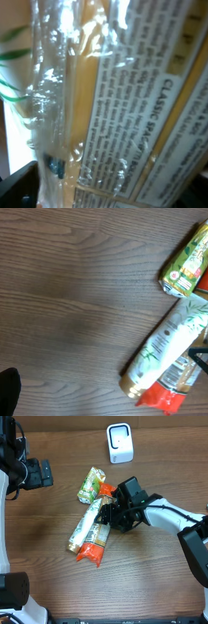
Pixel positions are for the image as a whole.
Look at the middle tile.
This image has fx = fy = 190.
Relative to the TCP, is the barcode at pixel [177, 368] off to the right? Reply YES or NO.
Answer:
YES
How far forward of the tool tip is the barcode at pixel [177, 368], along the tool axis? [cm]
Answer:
17.9
